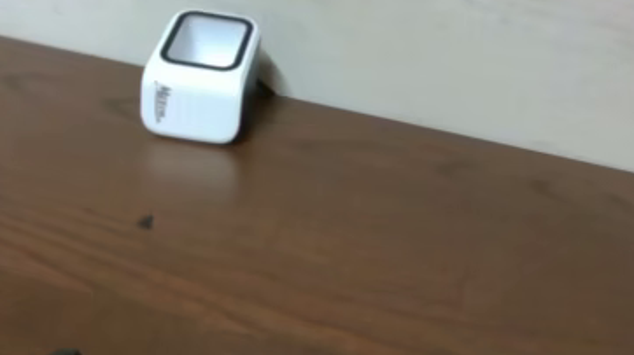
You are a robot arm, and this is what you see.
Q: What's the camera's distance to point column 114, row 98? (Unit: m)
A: Approximately 0.584 m.
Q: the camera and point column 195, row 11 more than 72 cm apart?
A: No.
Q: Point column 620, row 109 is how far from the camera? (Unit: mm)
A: Approximately 543 mm.
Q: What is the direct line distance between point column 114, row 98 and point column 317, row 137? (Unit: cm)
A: Approximately 20.6 cm.
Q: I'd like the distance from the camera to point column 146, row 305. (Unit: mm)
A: Approximately 342 mm.
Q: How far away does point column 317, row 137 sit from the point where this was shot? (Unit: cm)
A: Approximately 56.0 cm.
